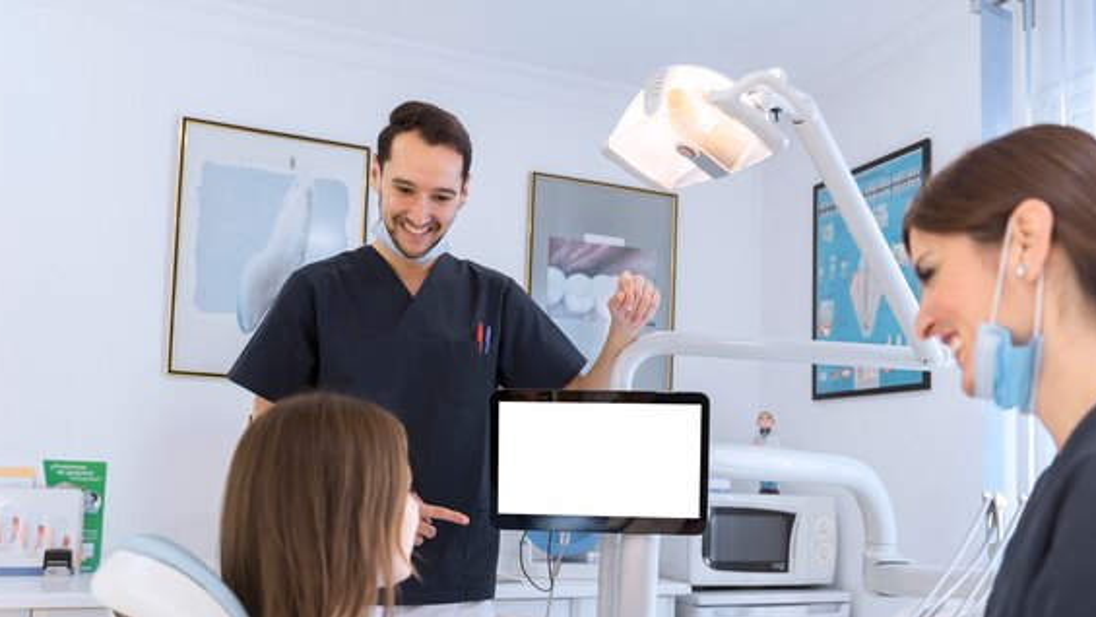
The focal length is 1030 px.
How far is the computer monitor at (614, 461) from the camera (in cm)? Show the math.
Edges: (490, 460), (709, 464)
Actual size ~ 27.1 cm
Apparent size = sqrt((709 - 490)**2 + (464 - 460)**2) = 219 px
Distance = focal length * actual size / apparent size = 1030 * 27.1 / 219 = 127.5 cm
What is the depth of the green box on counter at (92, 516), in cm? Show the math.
Edges: (85, 460), (82, 572)
Actual size ~ 29.6 cm
Apparent size = sqrt((85 - 82)**2 + (572 - 460)**2) = 112 px
Distance = focal length * actual size / apparent size = 1030 * 29.6 / 112 = 272.2 cm
